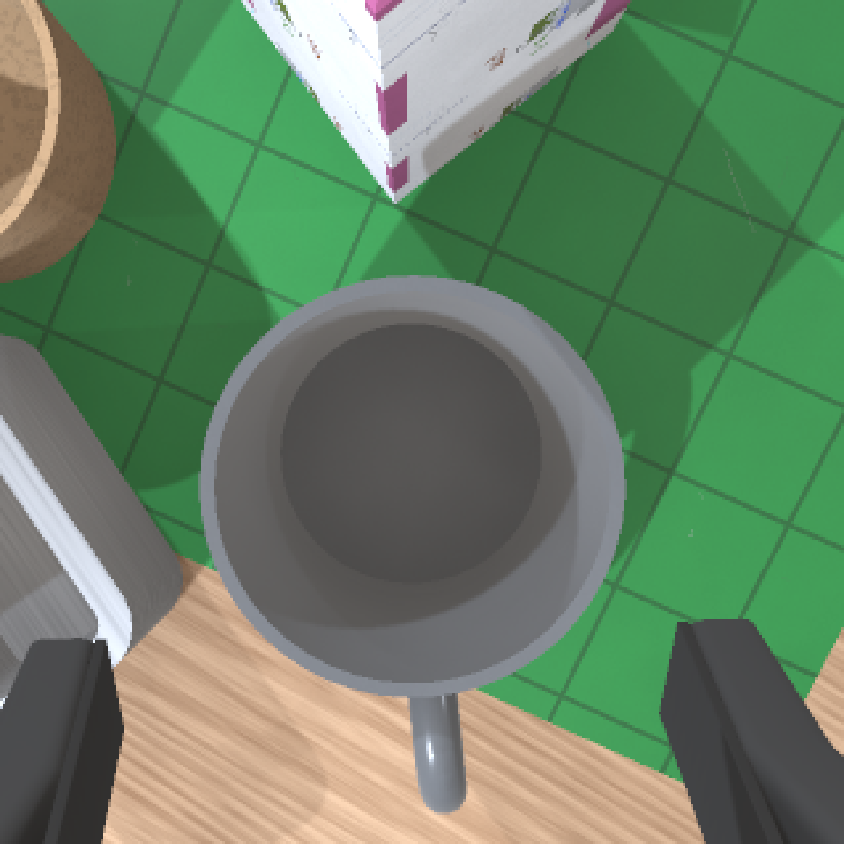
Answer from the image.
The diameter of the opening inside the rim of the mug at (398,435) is 7.2 cm.
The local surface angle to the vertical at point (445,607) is 2 degrees.
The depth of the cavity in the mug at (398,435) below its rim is 8.0 cm.
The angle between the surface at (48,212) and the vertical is 3 degrees.
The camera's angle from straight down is 3 degrees.
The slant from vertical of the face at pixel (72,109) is 2 degrees.
